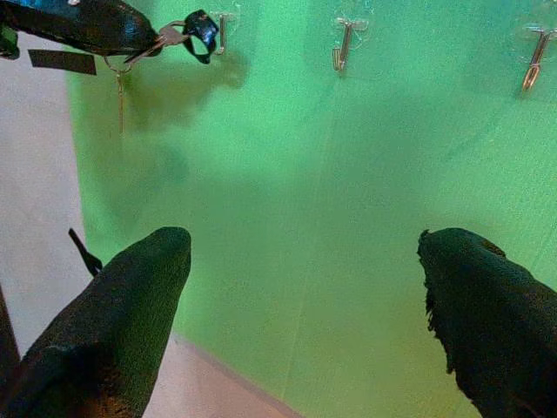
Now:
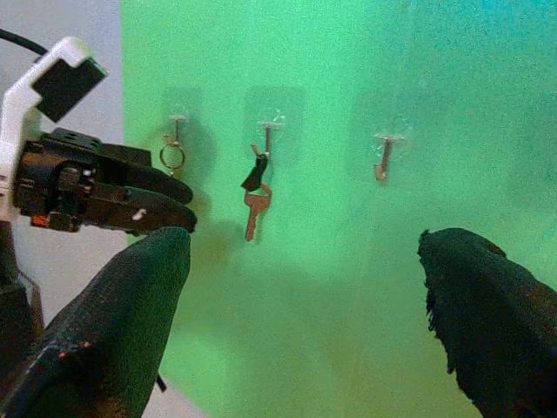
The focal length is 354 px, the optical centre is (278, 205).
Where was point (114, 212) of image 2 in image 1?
moved
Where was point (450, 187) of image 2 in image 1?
[408, 75]
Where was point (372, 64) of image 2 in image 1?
out of view
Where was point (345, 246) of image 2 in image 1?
[302, 146]
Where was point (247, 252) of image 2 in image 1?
[203, 159]
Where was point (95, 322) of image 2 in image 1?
on the gripper
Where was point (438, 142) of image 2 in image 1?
[399, 25]
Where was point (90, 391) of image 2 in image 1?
on the gripper
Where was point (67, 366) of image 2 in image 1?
on the gripper
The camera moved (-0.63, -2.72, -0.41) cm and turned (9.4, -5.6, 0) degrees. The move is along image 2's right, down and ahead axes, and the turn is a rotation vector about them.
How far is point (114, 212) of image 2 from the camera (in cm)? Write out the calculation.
Same point in image 1: it moved, so can't triangulate
Estimated depth ≈ 21.7 cm
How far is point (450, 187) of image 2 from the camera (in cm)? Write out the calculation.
Same point in image 1: (408, 75)
Lens distortion: small
With the camera's turn undone = (408, 75) rotated by (-9.4, 5.6, 0) degrees = (442, 134)
Parallax in y = 134 - 187 = -53 px
Pixels from centre = 134 - 205 = -71 px
Depth = (focal length · move down - pixels from centre · move ahead) / parallax = (354 · (-2.72) - (-71) · (-0.41)) / (-53) = (-962.88 - 29.11) / (-53) = -991.99 / (-53) = 18.7 cm
